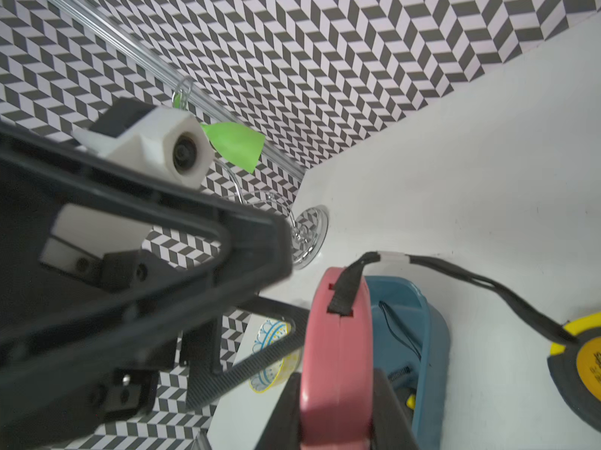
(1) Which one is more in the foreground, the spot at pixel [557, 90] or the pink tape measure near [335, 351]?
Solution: Looking at the spot at pixel [557, 90] and the pink tape measure near [335, 351], what sits nearer the lens is the pink tape measure near [335, 351].
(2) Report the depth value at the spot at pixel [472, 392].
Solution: The camera sees the spot at pixel [472, 392] at a depth of 21.7cm.
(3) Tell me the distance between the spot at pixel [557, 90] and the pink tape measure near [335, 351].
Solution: The spot at pixel [557, 90] and the pink tape measure near [335, 351] are 40.3cm apart.
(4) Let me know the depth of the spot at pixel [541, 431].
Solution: Measured from the camera, the spot at pixel [541, 431] is 17.5cm away.
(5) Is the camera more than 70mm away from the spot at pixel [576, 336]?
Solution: Yes.
